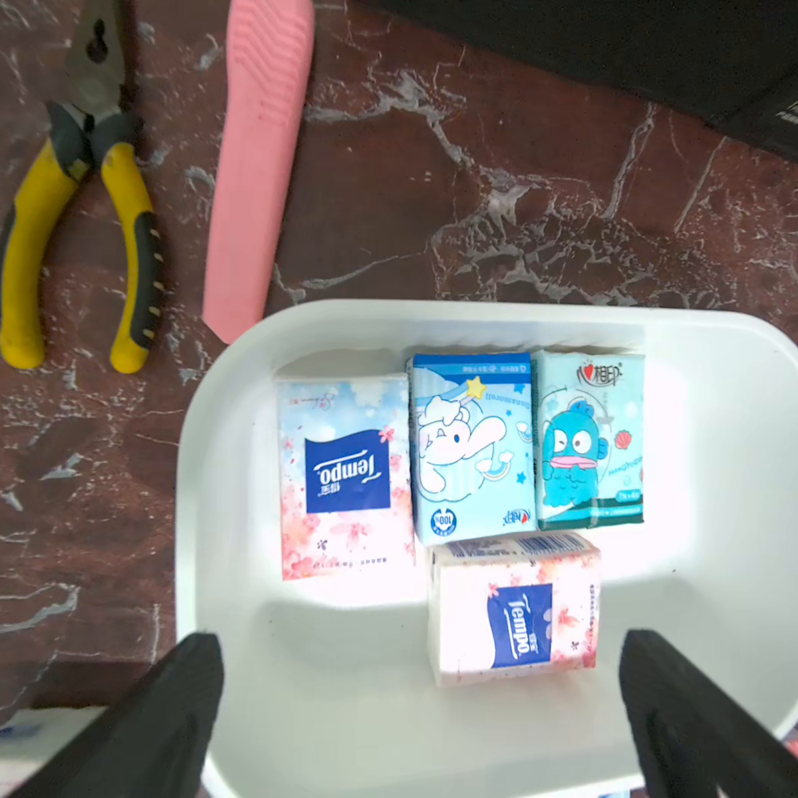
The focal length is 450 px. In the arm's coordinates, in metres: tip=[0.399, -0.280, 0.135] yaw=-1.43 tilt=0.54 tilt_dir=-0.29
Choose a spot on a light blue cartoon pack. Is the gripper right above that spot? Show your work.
Light blue cartoon pack: at (471, 449)
Going straight down, the gripper lands at: (368, 536)
Error right in the picture ≈ 0.043 m
Error up in the picture ≈ 0.031 m
Picture right, in the arm's axes = (cos(yaw), sin(yaw)) = (cos(-1.43), sin(-1.43)) = (0.140, -0.990)
Picture up, in the arm's axes = (-sin(yaw), cos(yaw)) = (0.990, 0.140)
Move = error right * picture right + error up * picture up = 0.043 * (0.140, -0.990) + 0.031 * (0.990, 0.140) = (0.037, -0.038) m
New position = tip + move = (0.399, -0.280) + (0.037, -0.038) = (0.436, -0.318) m
Distance to move = sqrt(0.037^2 + (-0.038)^2) = 0.053 m
Lined up (within 0.02 m)? 0.053 >= 0.02, so no
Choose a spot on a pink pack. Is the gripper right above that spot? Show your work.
Pink pack: at (347, 475)
Going straight down, the gripper lands at: (368, 536)
Error right in the picture ≈ -0.008 m
Error up in the picture ≈ 0.023 m
Picture right, in the arm's axes = (cos(yaw), sin(yaw)) = (cos(-1.43), sin(-1.43)) = (0.140, -0.990)
Picture up, in the arm's axes = (-sin(yaw), cos(yaw)) = (0.990, 0.140)
Move = error right * picture right + error up * picture up = -0.008 * (0.140, -0.990) + 0.023 * (0.990, 0.140) = (0.022, 0.011) m
New position = tip + move = (0.399, -0.280) + (0.022, 0.011) = (0.421, -0.269) m
Distance to move = sqrt(0.022^2 + 0.011^2) = 0.025 m
Lined up (within 0.02 m)? 0.025 >= 0.02, so no
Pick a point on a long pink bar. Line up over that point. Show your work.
Long pink bar: at (259, 171)
Going straight down, the gripper lands at: (368, 536)
Error right in the picture ≈ -0.044 m
Error up in the picture ≈ 0.142 m
Picture right, in the arm's axes = (cos(yaw), sin(yaw)) = (cos(-1.43), sin(-1.43)) = (0.140, -0.990)
Picture up, in the arm's axes = (-sin(yaw), cos(yaw)) = (0.990, 0.140)
Move = error right * picture right + error up * picture up = -0.044 * (0.140, -0.990) + 0.142 * (0.990, 0.140) = (0.134, 0.063) m
New position = tip + move = (0.399, -0.280) + (0.134, 0.063) = (0.533, -0.217) m
Distance to move = sqrt(0.134^2 + 0.063^2) = 0.148 m
Lined up to begin with (within 0.02 m)? 0.148 >= 0.02, so no
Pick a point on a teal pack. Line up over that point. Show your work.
Teal pack: at (592, 439)
Going straight down, the gripper lands at: (368, 536)
Error right in the picture ≈ 0.099 m
Error up in the picture ≈ 0.034 m
Picture right, in the arm's axes = (cos(yaw), sin(yaw)) = (cos(-1.43), sin(-1.43)) = (0.140, -0.990)
Picture up, in the arm's axes = (-sin(yaw), cos(yaw)) = (0.990, 0.140)
Move = error right * picture right + error up * picture up = 0.099 * (0.140, -0.990) + 0.034 * (0.990, 0.140) = (0.048, -0.093) m
New position = tip + move = (0.399, -0.280) + (0.048, -0.093) = (0.447, -0.373) m
Distance to move = sqrt(0.048^2 + (-0.093)^2) = 0.105 m
Lined up to begin with (within 0.02 m)? 0.105 >= 0.02, so no
